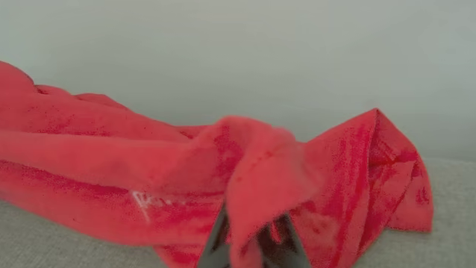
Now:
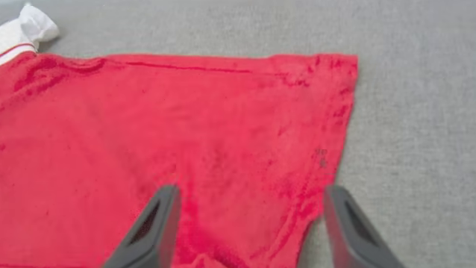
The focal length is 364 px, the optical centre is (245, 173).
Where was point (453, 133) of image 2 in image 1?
out of view
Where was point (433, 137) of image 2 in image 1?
out of view
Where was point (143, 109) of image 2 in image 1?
out of view
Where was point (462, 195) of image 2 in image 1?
out of view
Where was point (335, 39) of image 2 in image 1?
out of view
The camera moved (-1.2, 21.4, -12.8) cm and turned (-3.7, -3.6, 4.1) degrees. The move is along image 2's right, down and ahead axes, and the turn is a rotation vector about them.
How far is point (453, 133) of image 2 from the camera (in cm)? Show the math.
In image 1: out of view, so can't triangulate
Depth by eye: about 20.5 cm
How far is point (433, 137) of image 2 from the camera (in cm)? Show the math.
In image 1: out of view, so can't triangulate
Depth by eye: about 20.6 cm
